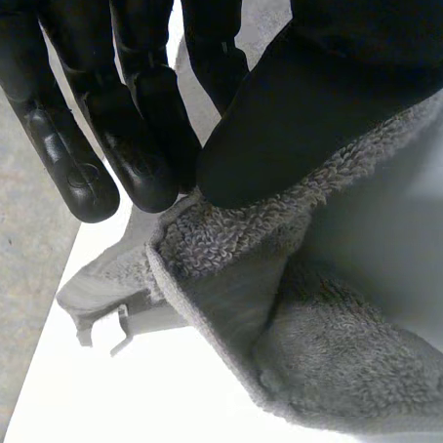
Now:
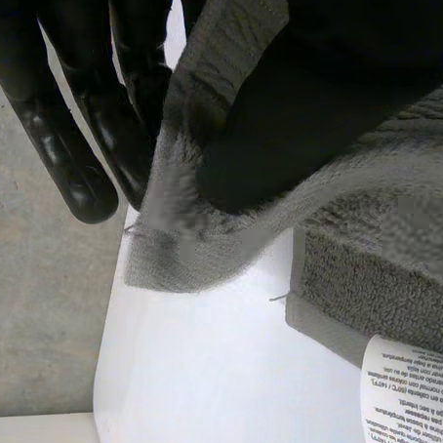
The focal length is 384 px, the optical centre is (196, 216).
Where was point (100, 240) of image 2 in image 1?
[31, 307]
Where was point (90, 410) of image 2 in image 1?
out of view
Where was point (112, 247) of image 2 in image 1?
[42, 314]
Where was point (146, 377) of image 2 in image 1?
[45, 425]
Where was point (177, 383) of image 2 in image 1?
[63, 427]
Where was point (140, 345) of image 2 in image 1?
[45, 399]
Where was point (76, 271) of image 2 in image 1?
[6, 333]
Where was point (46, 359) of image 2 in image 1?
out of view
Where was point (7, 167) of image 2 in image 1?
out of view
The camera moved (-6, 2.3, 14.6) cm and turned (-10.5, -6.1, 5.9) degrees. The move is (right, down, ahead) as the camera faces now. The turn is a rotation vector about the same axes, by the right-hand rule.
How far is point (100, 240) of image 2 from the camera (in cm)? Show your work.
In image 1: (31, 307)
Lens distortion: small
Without the rotation = (31, 307) rotated by (10.5, 6.1, -5.9) degrees = (87, 246)
Parallax in x = 87 - 100 = -13 px
Pixels from centre = 87 - 196 = -109 px
Depth = (focal length * move right - pixels from centre * move ahead) / parallax = (384 * (-6) - (-109) * 14.6) / (-13) = (-2304 - (-1591.4)) / (-13) = -712.6 / (-13) = 54.8 cm
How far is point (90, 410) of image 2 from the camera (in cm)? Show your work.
In image 1: out of view, so can't triangulate
Depth ~ 57.4 cm
